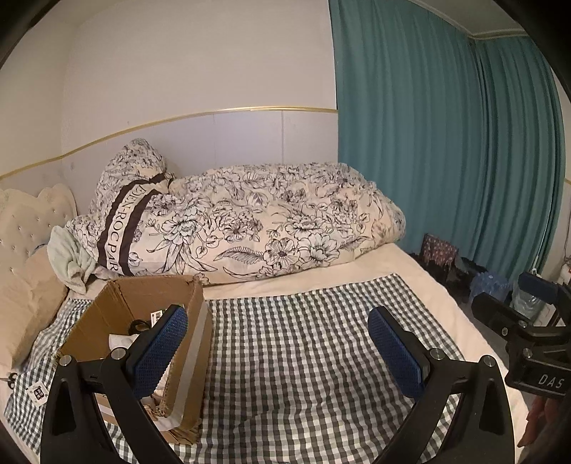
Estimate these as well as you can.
### Is the checked cloth at column 300, row 357 at less than 690 mm from the camera? True or false?
True.

### distance camera the wall at column 200, row 64
(Unit: mm)
The camera sees the wall at column 200, row 64 at a depth of 913 mm.

### For the log: distance between the checked cloth at column 300, row 357 and point column 207, row 330? (Unit: mm)
Measured point to point, the checked cloth at column 300, row 357 and point column 207, row 330 are 186 mm apart.

### What's the camera depth reading for point column 159, row 117? (Unit: mm)
Looking through the camera, point column 159, row 117 is about 1035 mm away.

### What's the distance from my viewpoint to point column 354, row 346? (Unit: mm)
Point column 354, row 346 has a depth from the camera of 399 mm.

### Tell me the distance from the camera to point column 117, row 101. (Unit: mm)
In camera coordinates, point column 117, row 101 has a depth of 926 mm.

